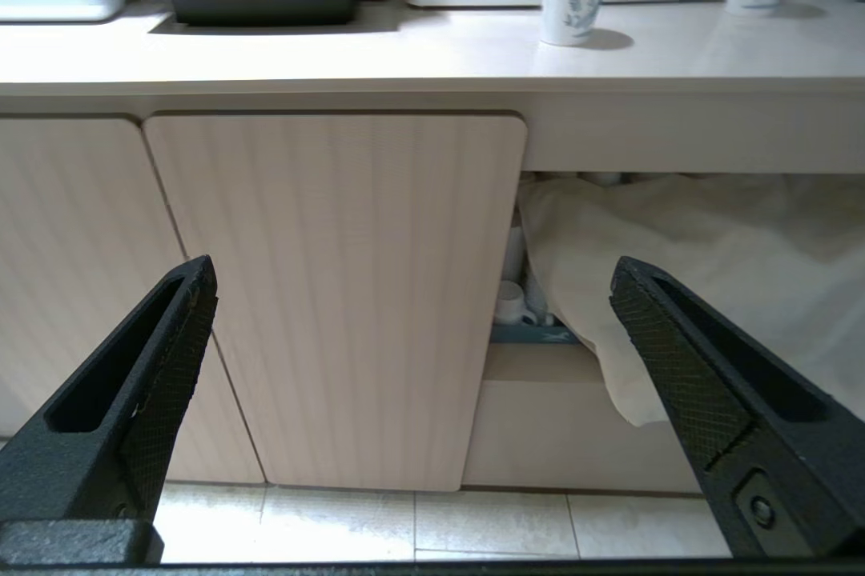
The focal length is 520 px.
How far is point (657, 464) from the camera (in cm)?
100.4
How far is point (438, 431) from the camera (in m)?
0.935
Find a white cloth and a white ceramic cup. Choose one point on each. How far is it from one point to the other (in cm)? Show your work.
White cloth: pixel (768, 241), depth ≈ 77.6 cm
White ceramic cup: pixel (512, 314), depth ≈ 88.1 cm
Offset across the image ≈ 37.4 cm
Depth offset = 88.1 - 77.6 = 10.5 cm
Straight-line distance = sqrt(offset across the image^2 + depth offset^2) = sqrt(37.4^2 + 10.5^2) = 38.8 cm
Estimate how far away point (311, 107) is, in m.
0.544
